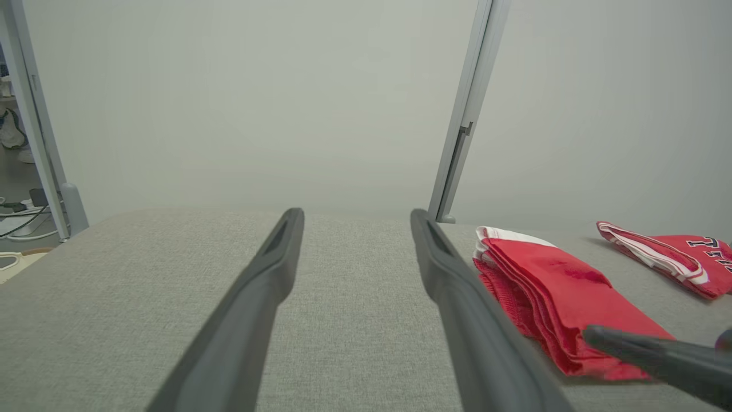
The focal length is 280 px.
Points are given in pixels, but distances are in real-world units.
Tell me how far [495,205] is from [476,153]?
0.173m

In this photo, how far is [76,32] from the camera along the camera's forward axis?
581mm

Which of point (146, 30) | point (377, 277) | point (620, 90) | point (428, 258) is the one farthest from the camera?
point (620, 90)

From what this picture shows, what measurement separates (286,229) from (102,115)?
85.8 centimetres

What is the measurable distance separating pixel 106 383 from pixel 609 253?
651mm

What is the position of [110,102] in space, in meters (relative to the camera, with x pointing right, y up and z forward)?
(-0.606, 0.228, 0.647)

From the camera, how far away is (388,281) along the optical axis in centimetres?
31.8

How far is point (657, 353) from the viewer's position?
0.134m

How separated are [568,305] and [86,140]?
3.338ft

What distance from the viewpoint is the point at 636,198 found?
0.793 metres

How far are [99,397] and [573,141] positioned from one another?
37.66 inches

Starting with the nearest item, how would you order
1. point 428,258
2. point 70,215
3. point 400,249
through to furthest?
point 428,258
point 400,249
point 70,215

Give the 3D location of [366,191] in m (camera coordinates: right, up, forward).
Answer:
(0.007, 0.016, 0.760)

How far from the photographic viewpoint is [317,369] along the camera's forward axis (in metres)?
0.219

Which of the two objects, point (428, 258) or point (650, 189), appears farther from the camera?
point (650, 189)

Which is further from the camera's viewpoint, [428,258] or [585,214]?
[585,214]

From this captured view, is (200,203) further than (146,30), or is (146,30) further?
(200,203)

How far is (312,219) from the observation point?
1.477ft

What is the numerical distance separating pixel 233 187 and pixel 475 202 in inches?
26.23

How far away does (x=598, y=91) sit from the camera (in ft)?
2.206

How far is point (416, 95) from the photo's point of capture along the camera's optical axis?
665 millimetres

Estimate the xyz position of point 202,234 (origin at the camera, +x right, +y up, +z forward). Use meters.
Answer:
(-0.219, -0.051, 0.377)

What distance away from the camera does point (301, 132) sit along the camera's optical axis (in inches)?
27.22
